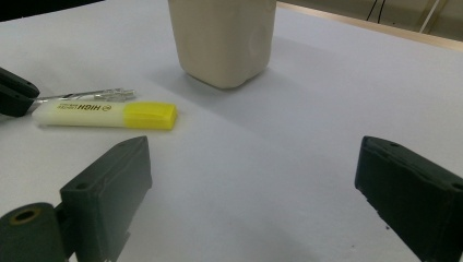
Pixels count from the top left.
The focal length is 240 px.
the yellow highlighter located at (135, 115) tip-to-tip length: 0.118 meters
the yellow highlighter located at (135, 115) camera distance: 0.193 meters
